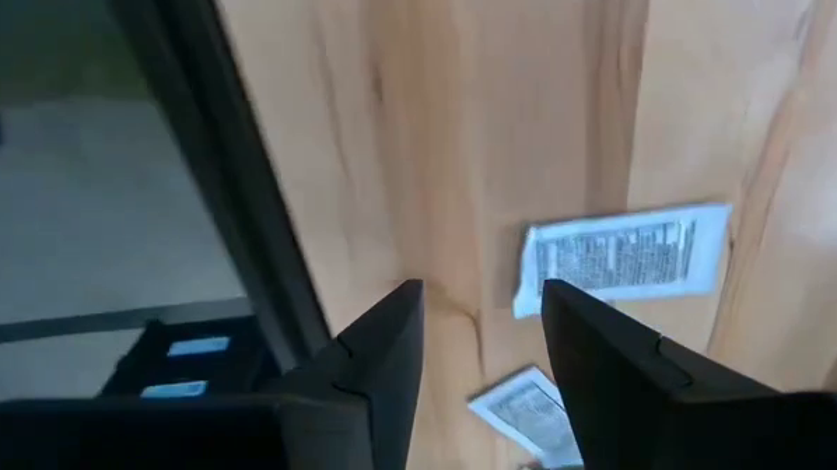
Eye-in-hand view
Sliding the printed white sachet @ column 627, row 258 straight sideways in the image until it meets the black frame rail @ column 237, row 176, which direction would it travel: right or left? left
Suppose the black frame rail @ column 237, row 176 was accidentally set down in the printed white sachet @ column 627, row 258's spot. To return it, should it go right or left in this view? left
